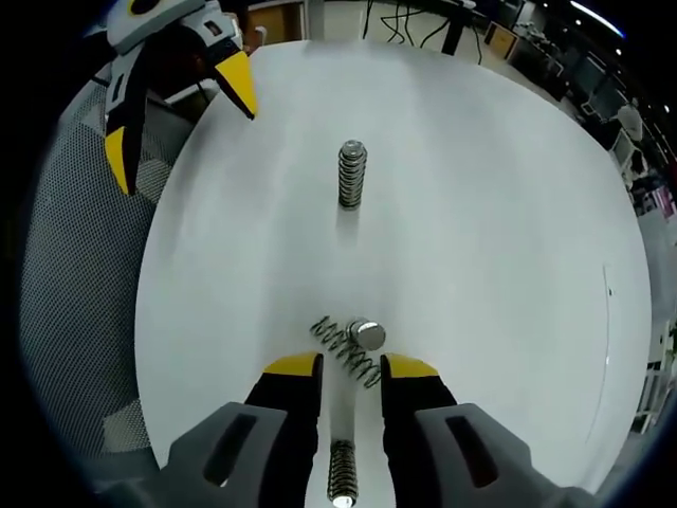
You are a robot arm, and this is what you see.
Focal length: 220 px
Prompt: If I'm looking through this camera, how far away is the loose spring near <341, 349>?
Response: About 0.132 m.

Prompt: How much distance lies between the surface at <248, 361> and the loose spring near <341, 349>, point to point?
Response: About 0.063 m.

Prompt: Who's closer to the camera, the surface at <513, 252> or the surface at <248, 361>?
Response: The surface at <248, 361>.

